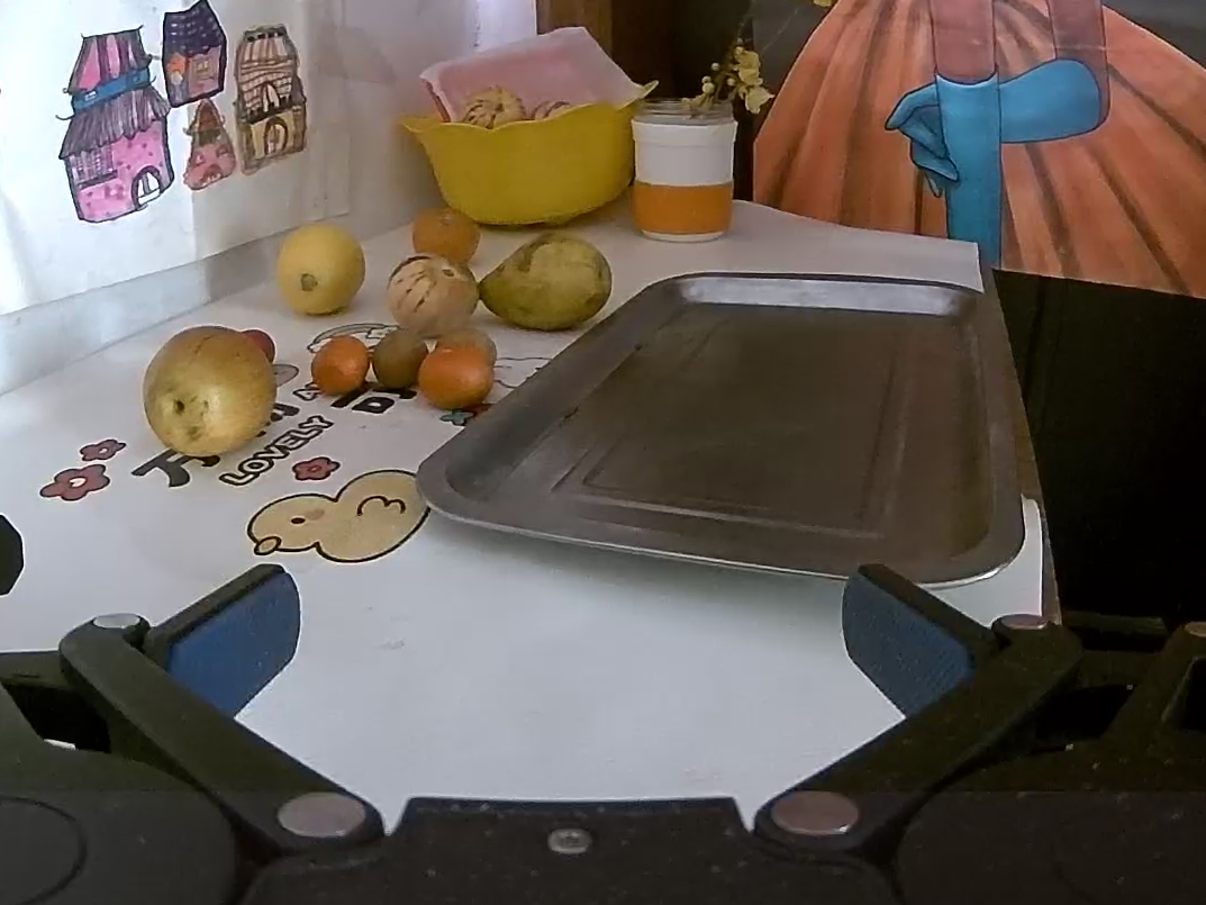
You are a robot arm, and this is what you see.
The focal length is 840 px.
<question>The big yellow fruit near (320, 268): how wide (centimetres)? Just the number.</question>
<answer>5.4</answer>
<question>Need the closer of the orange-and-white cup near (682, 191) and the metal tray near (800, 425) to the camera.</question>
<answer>metal tray</answer>
